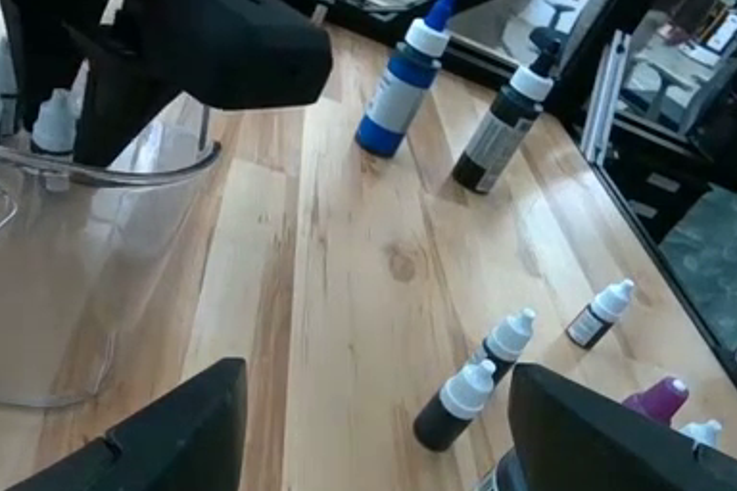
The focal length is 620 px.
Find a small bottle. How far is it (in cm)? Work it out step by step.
Pixel: (595, 319)
Edge pixels: (574, 341), (632, 283)
Size in the image = √((632 − 574)² + (341 − 283)²) = 82 px
True size ≈ 4.9 cm
Depth = focal length × true size ÷ size in the image = 620 × 4.9 ÷ 82 = 37.0 cm
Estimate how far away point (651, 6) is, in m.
0.669
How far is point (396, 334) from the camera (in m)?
0.317
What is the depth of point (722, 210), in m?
2.505
